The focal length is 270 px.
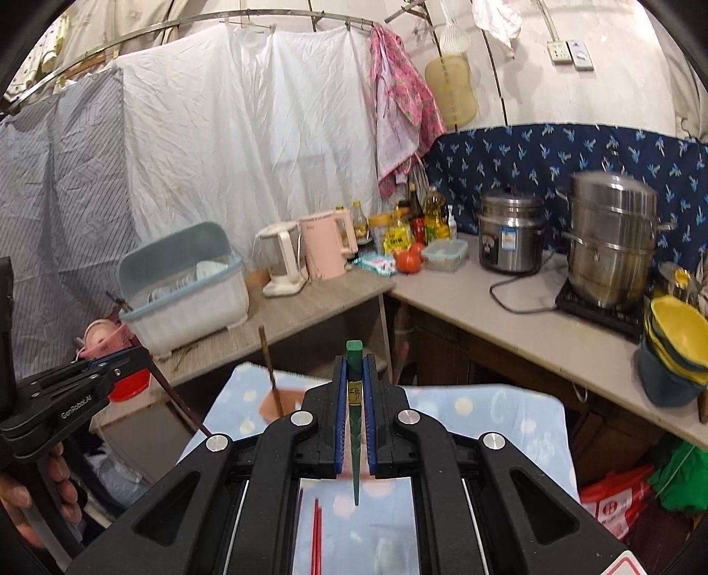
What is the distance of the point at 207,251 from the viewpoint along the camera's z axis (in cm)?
80.5

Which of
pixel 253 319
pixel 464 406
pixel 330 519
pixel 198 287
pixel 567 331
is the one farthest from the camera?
pixel 253 319

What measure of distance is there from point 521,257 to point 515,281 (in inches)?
3.29

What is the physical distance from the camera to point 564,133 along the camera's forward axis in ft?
2.042

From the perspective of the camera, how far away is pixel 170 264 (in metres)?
0.760

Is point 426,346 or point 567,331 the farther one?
point 426,346

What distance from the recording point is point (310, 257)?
37.67 inches

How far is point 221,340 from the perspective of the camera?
0.712m

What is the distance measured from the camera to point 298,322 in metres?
0.744

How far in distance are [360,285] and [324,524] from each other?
2.312 ft

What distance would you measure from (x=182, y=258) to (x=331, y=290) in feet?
1.708

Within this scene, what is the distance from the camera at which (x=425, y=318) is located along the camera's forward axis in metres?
0.977

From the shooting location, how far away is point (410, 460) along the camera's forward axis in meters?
0.060

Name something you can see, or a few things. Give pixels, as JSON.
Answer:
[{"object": "green chopstick", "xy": [355, 424]}]

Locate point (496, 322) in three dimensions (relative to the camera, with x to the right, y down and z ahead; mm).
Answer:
(354, 62, 626)

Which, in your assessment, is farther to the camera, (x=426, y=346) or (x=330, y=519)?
(x=426, y=346)

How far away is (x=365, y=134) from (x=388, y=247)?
53.8cm

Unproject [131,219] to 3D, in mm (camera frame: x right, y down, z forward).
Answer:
(-773, -270, 681)
